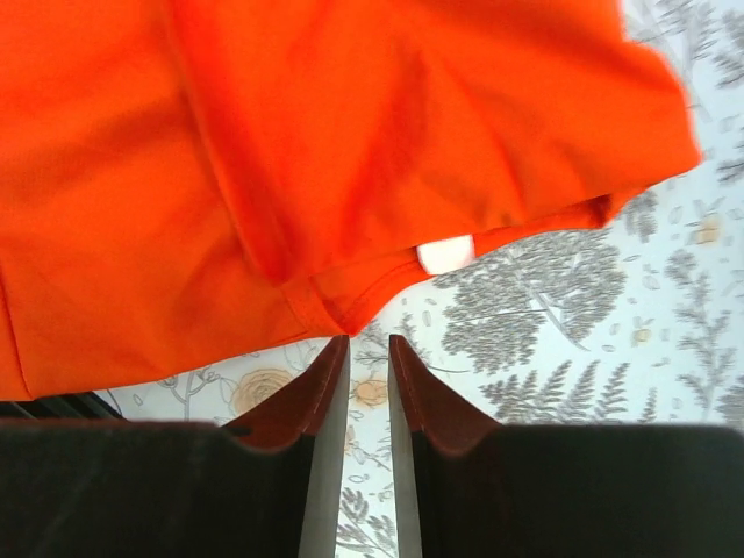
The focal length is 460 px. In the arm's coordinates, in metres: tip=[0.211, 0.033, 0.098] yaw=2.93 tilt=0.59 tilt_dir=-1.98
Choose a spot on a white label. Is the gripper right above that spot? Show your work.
White label: at (445, 254)
Going straight down, the gripper lands at: (348, 274)
Offset right in the image ≈ 0.047 m
Offset up in the image ≈ 0.012 m
Image right, in the arm's axes = (cos(yaw), sin(yaw)) = (cos(2.93), sin(2.93)) = (-0.978, 0.210)
Image up, in the arm's axes = (-sin(yaw), cos(yaw)) = (-0.210, -0.978)
Move = offset right × image right + offset up × image up = 0.047 × (-0.978, 0.210) + 0.012 × (-0.210, -0.978) = (-0.048, -0.002) m
Target = tip + move = (0.211, 0.033) + (-0.048, -0.002) = (0.163, 0.031) m
Distance to move = √((-0.048)² + (-0.002)²) = 0.048 m
Lined up (within 0.02 m)? 0.048 ≥ 0.02, so no
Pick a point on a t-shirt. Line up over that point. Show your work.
T-shirt: at (291, 140)
Going straight down, the gripper lands at: (348, 274)
Offset right in the image ≈ -0.025 m
Offset up in the image ≈ 0.063 m
Image right, in the arm's axes = (cos(yaw), sin(yaw)) = (cos(2.93), sin(2.93)) = (-0.978, 0.210)
Image up, in the arm's axes = (-sin(yaw), cos(yaw)) = (-0.210, -0.978)
Move = offset right × image right + offset up × image up = -0.025 × (-0.978, 0.210) + 0.063 × (-0.210, -0.978) = (0.011, -0.067) m
Target = tip + move = (0.211, 0.033) + (0.011, -0.067) = (0.222, -0.034) m
Distance to move = √(0.011² + (-0.067)²) = 0.068 m
Lined up already (within 0.02 m)? 0.068 ≥ 0.02, so no
